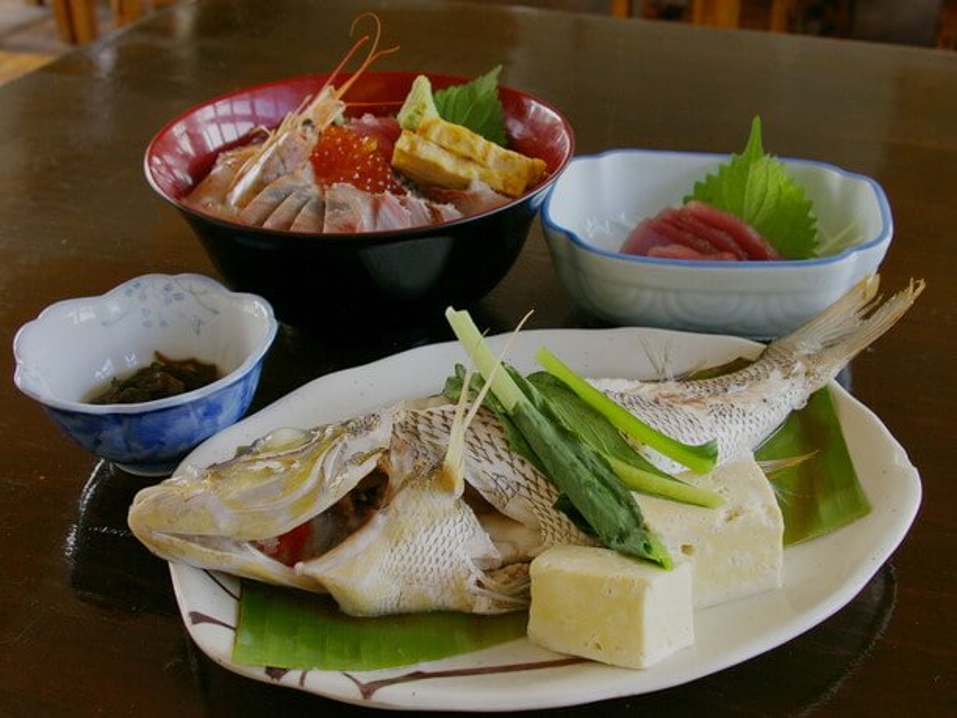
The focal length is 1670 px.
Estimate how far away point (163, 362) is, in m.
0.655
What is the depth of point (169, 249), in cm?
79.1
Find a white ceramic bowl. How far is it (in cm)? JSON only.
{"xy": [702, 285], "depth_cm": 67.3}
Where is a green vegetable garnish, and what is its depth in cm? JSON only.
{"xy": [565, 455], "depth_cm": 56.2}
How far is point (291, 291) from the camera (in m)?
0.664
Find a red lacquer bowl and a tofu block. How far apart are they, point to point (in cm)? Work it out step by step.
Red lacquer bowl: at (355, 257), depth ≈ 64.3 cm
Tofu block: at (609, 606), depth ≈ 52.5 cm
Gap across the image ≈ 14.7 cm
Depth gap = 64.3 - 52.5 = 11.8 cm
Distance = sqrt(gap across the image^2 + depth gap^2) = sqrt(14.7^2 + 11.8^2) = 18.9 cm
